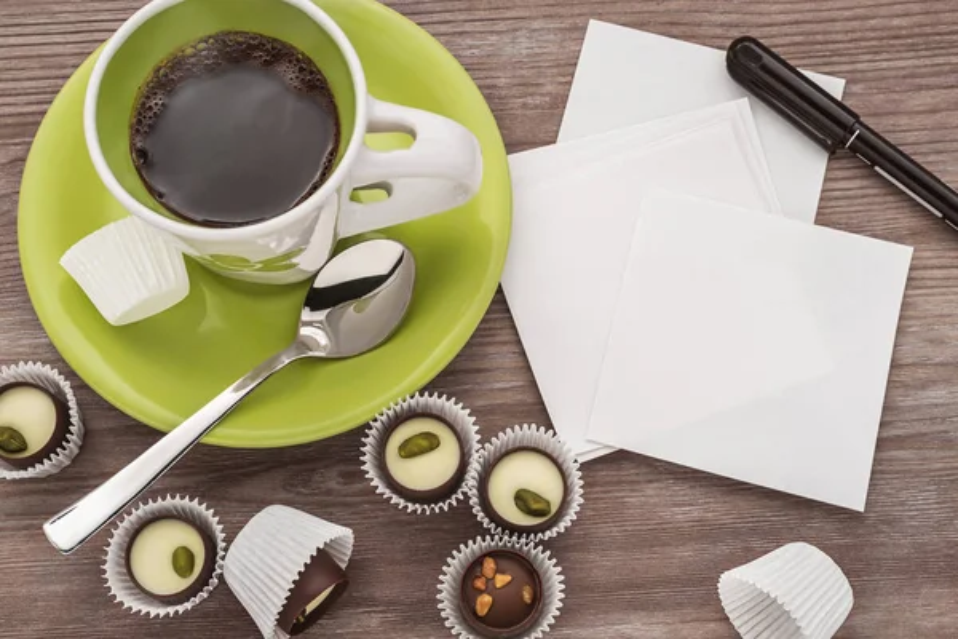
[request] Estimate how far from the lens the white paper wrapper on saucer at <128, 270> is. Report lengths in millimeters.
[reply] About 441 mm
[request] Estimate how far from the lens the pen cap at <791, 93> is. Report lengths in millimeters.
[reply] About 491 mm
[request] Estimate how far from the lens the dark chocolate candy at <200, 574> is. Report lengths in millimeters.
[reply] About 462 mm
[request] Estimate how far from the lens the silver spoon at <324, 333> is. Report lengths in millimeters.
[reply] About 458 mm
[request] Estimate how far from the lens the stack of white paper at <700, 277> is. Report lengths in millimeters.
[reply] About 492 mm
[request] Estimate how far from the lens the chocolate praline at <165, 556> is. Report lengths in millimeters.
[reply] About 466 mm
